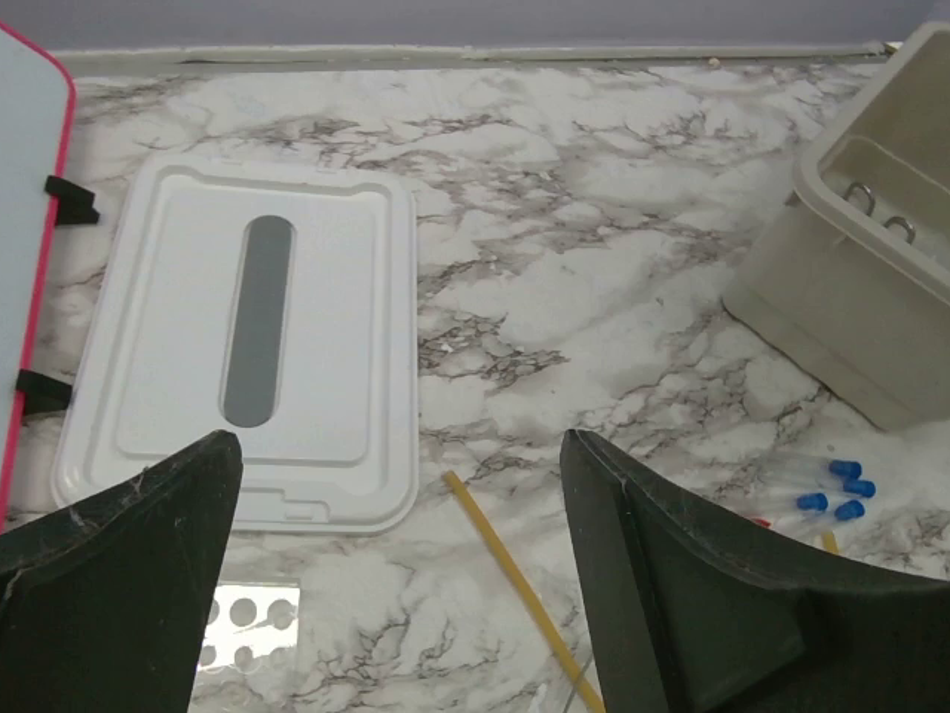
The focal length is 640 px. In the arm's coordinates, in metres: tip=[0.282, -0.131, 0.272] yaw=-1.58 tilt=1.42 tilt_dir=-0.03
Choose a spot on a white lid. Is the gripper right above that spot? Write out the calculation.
White lid: pixel (251, 340)
Spot straight below the gripper: (347, 629)
Error right in the picture ≈ -0.076 m
Error up in the picture ≈ 0.175 m
Picture right, in the arm's axes = (cos(yaw), sin(yaw)) = (cos(-1.58), sin(-1.58)) = (-0.009, -1.000)
Picture up, in the arm's axes = (-sin(yaw), cos(yaw)) = (1.000, -0.009)
Move = error right × picture right + error up × picture up = -0.076 × (-0.009, -1.000) + 0.175 × (1.000, -0.009) = (0.176, 0.074) m
Target = tip + move = (0.282, -0.131) + (0.176, 0.074) = (0.458, -0.057) m
Distance to move = √(0.176² + 0.074²) = 0.191 m
Lined up (within 0.02 m)? 0.191 ≥ 0.02, so no
